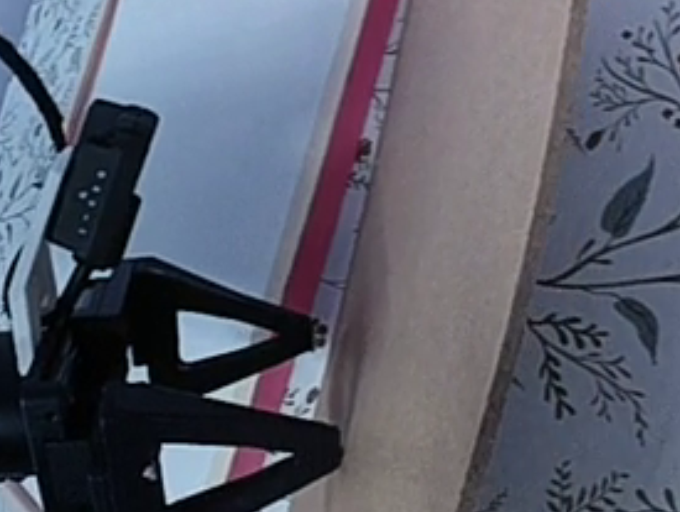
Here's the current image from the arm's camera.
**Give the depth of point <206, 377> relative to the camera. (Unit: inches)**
I'd estimate 14.2in.

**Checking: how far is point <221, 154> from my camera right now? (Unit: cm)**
That's 50.4cm.

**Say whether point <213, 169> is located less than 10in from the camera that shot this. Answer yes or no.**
No

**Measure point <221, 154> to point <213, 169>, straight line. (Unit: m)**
Best guess: 0.010m.

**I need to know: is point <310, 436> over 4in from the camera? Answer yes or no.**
Yes

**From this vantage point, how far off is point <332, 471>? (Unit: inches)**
Depth: 10.6in.

